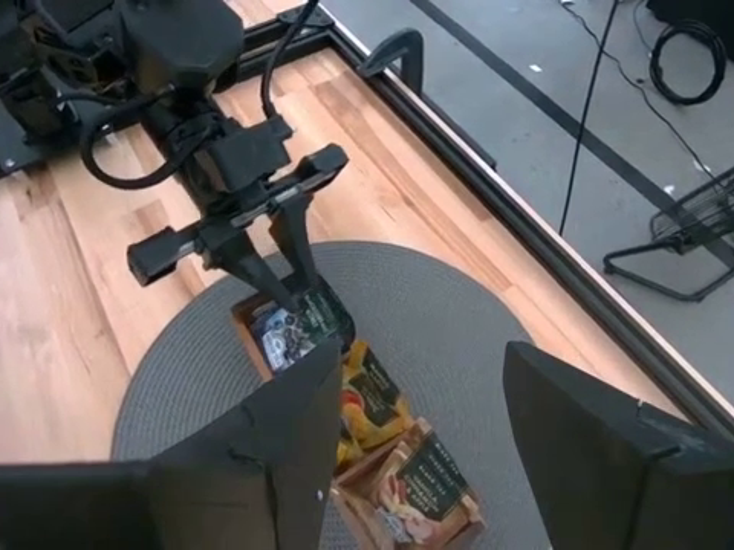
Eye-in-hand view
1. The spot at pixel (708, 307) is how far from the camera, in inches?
54.3 in
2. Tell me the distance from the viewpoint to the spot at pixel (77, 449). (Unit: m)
0.414 m
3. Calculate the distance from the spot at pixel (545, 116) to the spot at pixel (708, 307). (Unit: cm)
86.4 cm
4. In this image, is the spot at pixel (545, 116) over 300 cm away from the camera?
No
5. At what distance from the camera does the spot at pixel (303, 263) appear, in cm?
38.7 cm
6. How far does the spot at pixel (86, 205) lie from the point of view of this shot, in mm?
552 mm
